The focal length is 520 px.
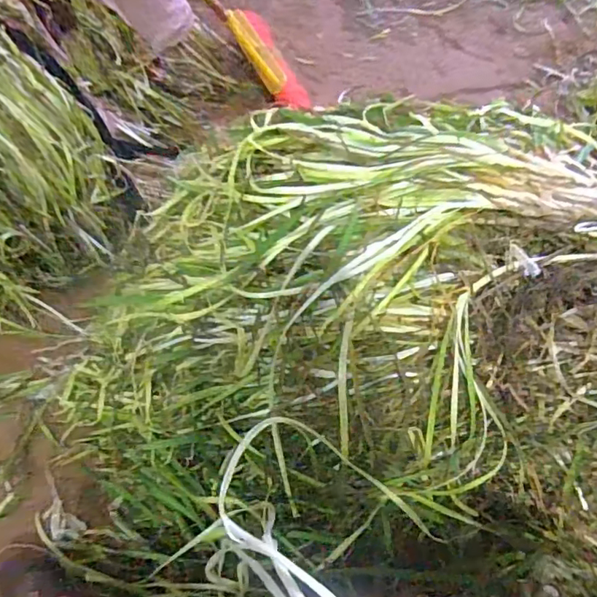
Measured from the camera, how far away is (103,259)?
3.518ft

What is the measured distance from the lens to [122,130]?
1.215 meters

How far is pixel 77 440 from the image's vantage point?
0.852 meters

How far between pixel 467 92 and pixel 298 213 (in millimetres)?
821

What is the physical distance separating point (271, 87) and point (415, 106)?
583mm

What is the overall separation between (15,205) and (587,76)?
3.885 feet

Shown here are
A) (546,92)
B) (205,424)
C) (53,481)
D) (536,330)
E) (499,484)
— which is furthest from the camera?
(546,92)

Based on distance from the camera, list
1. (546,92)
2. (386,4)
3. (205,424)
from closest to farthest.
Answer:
(205,424), (546,92), (386,4)

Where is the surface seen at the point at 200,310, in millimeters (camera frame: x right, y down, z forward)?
(-113, 22, 651)

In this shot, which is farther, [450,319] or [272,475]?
[272,475]

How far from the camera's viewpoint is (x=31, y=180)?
88.2cm

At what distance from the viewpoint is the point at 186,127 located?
1.332 meters

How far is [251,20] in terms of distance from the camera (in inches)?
55.48

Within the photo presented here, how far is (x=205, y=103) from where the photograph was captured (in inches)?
53.17

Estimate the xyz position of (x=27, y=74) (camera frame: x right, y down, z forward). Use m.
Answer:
(-0.378, -0.305, 0.867)

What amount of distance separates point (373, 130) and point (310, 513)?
464mm

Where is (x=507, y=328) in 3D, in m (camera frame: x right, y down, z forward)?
(0.215, 0.033, 0.513)

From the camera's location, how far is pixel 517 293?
0.510 m

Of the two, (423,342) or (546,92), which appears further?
(546,92)

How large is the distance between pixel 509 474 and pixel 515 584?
13.0 cm

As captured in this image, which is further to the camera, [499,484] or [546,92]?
[546,92]

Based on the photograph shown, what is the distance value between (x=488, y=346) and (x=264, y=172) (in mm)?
366

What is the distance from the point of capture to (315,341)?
0.578 meters
